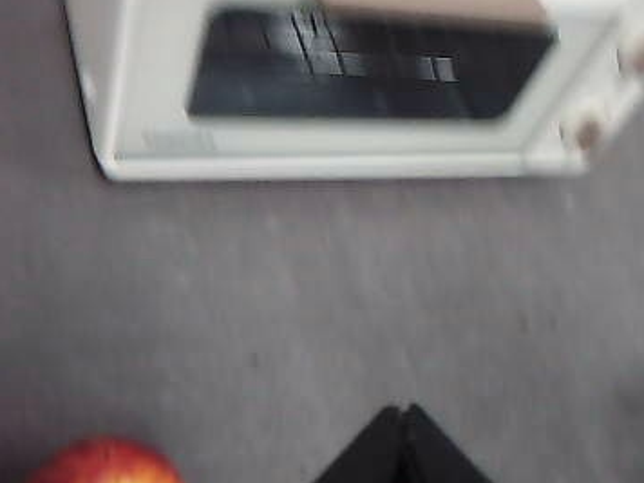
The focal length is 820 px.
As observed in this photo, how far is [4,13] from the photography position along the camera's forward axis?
0.579m

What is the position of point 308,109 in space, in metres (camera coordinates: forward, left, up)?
(0.501, 0.008, 0.080)

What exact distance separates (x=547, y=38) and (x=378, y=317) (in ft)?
0.665

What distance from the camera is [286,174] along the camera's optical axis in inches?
21.90

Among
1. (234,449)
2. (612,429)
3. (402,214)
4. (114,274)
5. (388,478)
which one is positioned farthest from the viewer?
(402,214)

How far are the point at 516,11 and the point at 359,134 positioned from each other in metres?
0.137

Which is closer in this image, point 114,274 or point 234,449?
point 234,449

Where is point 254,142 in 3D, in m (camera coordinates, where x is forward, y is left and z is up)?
(0.512, 0.041, 0.061)

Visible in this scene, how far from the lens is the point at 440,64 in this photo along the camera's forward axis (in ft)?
1.645

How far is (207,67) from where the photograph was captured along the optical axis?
0.451 meters

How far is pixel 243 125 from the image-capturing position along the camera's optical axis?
49.6cm

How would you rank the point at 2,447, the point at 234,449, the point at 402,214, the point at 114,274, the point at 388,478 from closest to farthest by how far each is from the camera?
the point at 388,478, the point at 2,447, the point at 234,449, the point at 114,274, the point at 402,214

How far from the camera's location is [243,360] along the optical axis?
0.474 meters

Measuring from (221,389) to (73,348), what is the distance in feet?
0.264

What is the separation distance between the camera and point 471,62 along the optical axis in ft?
1.667

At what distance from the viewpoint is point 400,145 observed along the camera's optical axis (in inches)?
21.92

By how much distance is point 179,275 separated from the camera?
1.627ft

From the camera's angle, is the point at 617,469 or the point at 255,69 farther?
the point at 617,469

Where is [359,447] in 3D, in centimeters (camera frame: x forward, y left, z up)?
(11.3, -0.5, -2.9)

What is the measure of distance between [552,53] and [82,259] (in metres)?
0.311

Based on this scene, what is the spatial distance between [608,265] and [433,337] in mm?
176

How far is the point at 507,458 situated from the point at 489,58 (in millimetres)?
247

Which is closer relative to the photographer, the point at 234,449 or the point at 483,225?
the point at 234,449
